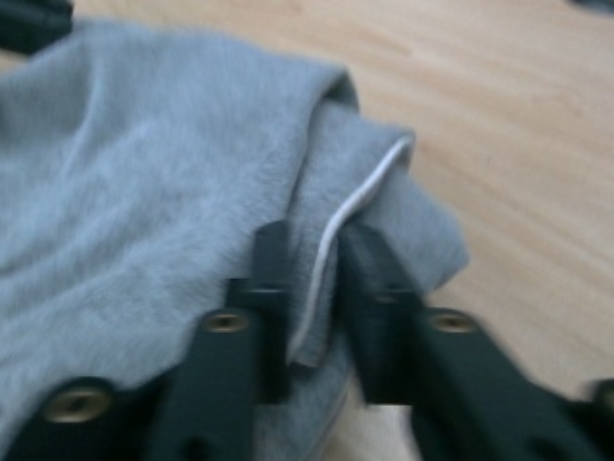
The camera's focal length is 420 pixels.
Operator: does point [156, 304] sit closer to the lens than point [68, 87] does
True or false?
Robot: True
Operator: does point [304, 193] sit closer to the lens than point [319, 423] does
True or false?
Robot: False
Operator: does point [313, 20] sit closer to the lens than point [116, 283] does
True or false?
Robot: False
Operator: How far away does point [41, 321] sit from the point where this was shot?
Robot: 124 millimetres
